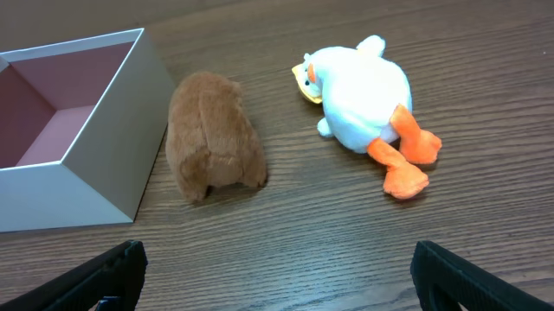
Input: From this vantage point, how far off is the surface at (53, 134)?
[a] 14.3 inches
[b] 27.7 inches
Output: a
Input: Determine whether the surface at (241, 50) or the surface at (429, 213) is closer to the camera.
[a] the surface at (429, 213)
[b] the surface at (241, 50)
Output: a
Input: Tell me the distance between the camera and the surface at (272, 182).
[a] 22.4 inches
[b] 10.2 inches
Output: b
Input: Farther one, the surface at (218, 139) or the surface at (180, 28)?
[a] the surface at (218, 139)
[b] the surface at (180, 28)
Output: b
